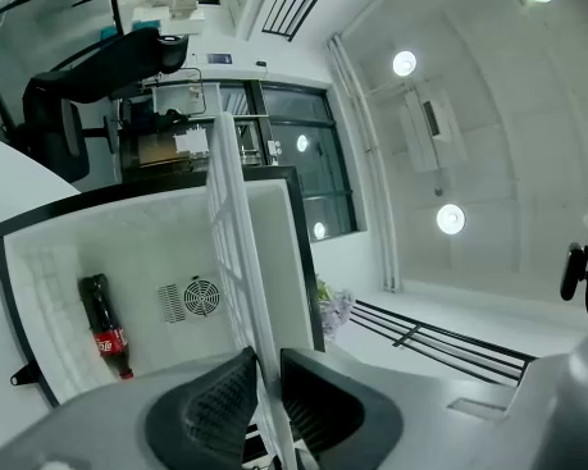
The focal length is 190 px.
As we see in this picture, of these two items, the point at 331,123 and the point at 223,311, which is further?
the point at 331,123

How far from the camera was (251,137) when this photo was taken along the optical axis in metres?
3.407

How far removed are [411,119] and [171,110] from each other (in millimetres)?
4442

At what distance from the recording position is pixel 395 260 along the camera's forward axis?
13.189 feet

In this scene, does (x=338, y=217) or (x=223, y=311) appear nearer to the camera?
(x=223, y=311)

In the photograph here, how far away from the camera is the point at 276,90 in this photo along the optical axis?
3.616 meters

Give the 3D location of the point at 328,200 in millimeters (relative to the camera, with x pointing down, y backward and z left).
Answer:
(-735, -4098, -735)

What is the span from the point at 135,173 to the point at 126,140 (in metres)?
0.683

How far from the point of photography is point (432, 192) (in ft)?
11.483

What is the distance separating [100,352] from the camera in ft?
0.711

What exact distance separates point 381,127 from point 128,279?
16.323 ft

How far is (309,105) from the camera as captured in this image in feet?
13.059

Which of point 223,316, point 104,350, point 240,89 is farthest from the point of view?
point 240,89

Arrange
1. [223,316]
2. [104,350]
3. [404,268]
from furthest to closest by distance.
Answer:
1. [404,268]
2. [223,316]
3. [104,350]

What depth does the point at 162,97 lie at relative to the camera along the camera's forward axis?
8.274 ft

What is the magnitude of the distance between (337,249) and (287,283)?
354.9 centimetres

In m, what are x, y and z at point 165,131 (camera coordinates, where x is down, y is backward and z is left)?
(-1.898, -2.740, 2.169)

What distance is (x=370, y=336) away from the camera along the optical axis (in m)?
2.470

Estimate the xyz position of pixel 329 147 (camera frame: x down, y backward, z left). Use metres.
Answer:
(-1.951, -4.201, -0.829)

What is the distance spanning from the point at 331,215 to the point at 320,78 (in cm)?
305.2

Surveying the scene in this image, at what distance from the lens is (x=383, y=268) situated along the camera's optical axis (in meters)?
4.299

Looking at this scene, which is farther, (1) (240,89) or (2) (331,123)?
(2) (331,123)

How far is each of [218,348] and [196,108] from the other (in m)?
3.795
